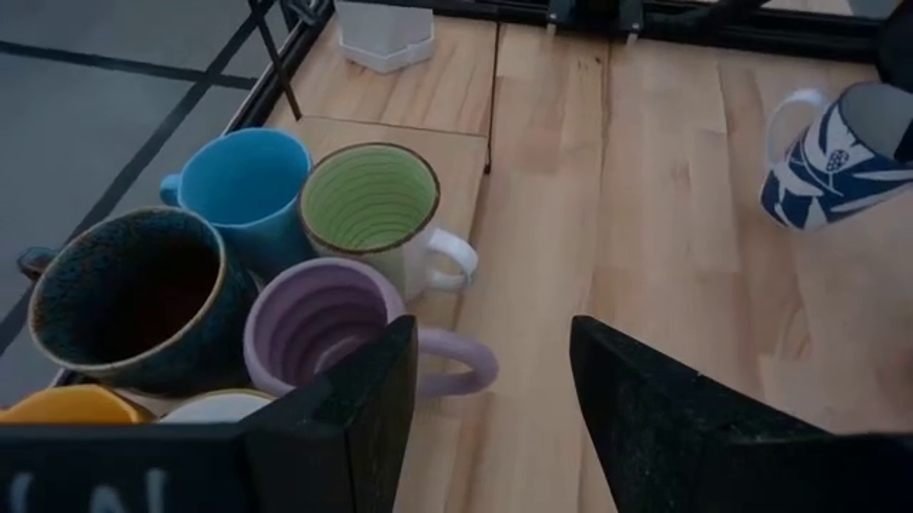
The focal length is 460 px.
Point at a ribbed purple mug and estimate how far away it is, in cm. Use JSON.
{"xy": [331, 301], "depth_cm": 27.9}
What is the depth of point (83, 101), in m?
1.910
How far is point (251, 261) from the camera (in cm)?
31.2
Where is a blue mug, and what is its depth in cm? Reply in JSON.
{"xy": [243, 177], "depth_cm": 33.8}
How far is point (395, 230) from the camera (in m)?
0.332
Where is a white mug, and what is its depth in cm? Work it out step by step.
Location: (368, 200)
Endpoints: (342, 149), (417, 293)
Size in pixels = √((417 - 342)² + (293 - 149)²) = 162 px
Real size ≈ 11.3 cm
Depth = focal length · real size / size in pixels = 460 · 11.3 / 162 = 32.1 cm
